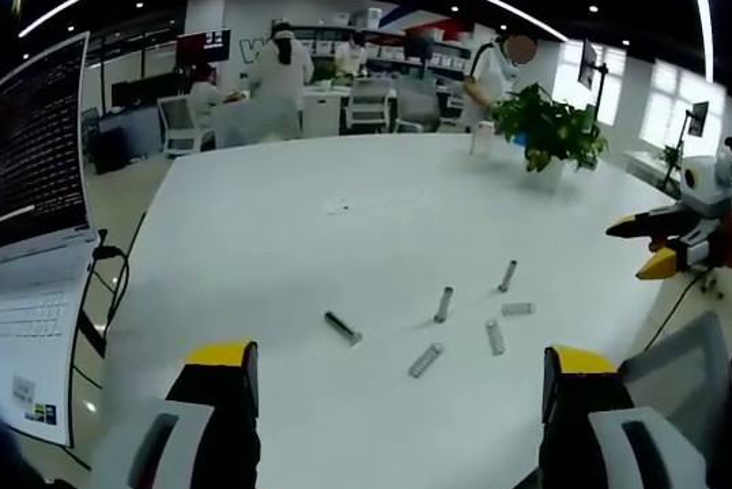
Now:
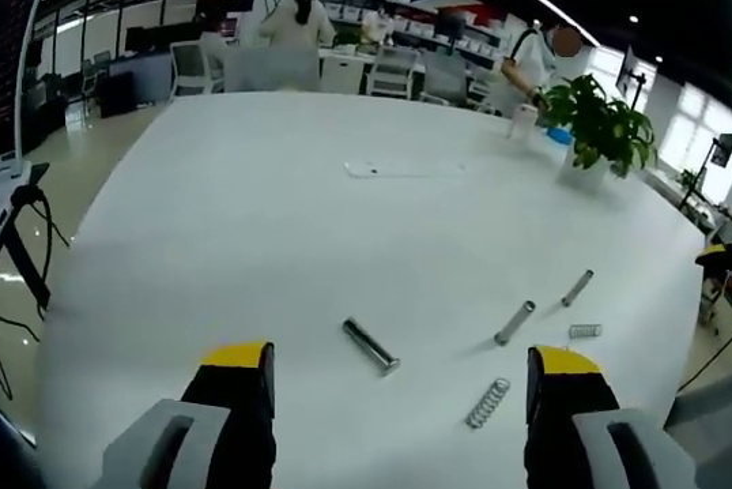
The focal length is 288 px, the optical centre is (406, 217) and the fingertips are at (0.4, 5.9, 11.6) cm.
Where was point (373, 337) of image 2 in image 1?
[344, 321]
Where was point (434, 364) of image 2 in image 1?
[387, 336]
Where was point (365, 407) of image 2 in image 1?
[336, 369]
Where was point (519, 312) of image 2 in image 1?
[444, 296]
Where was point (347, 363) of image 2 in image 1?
[325, 340]
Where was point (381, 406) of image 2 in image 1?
[348, 367]
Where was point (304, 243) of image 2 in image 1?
[295, 267]
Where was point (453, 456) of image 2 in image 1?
[399, 396]
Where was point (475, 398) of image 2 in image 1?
[416, 356]
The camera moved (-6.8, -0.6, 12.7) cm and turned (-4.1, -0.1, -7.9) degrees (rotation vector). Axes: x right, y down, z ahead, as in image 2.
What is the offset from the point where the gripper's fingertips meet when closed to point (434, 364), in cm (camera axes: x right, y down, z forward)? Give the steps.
Match in image 1: (387, 336)
Lens distortion: too large to triangulate
Depth by eye ~ 22.8 cm
Right of the camera ~ 2.5 cm
Down from the camera ~ 12.9 cm
From the fingertips = (right, down, depth) - fingertips = (2.5, 12.9, 22.8) - (0.4, 5.9, 11.6) = (2.1, 7.0, 11.2) cm
Between the fingers? no
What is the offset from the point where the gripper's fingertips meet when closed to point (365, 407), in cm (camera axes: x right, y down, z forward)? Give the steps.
Match in image 1: (336, 369)
Lens distortion: too large to triangulate
Depth by eye ~ 18.2 cm
Right of the camera ~ -3.1 cm
Down from the camera ~ 14.4 cm
From the fingertips = (right, down, depth) - fingertips = (-3.1, 14.4, 18.2) - (0.4, 5.9, 11.6) = (-3.5, 8.5, 6.6) cm
Between the fingers? no
